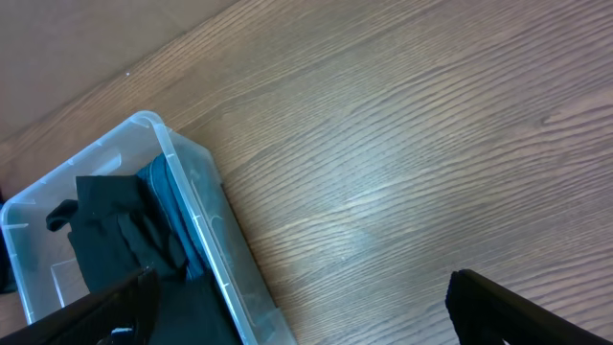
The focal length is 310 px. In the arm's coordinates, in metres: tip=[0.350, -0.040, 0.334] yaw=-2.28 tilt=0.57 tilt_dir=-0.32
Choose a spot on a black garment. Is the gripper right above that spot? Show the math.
Black garment: pixel (122, 241)
Going straight down, the gripper lands at: (364, 220)
Offset right in the picture: about -0.299 m
Offset up in the picture: about -0.028 m
Picture right, in the arm's axes = (cos(yaw), sin(yaw)) = (cos(-2.28), sin(-2.28)) = (-0.651, -0.759)
Picture up, in the arm's axes = (-sin(yaw), cos(yaw)) = (0.759, -0.651)
Move = offset right * picture right + offset up * picture up = -0.299 * (-0.651, -0.759) + (-0.028) * (0.759, -0.651) = (0.173, 0.245) m
New position = tip + move = (0.350, -0.040) + (0.173, 0.245) = (0.523, 0.205) m
Length of the move = sqrt(0.173^2 + 0.245^2) = 0.300 m
Lined up (within 0.02 m)? 0.300 >= 0.02, so no
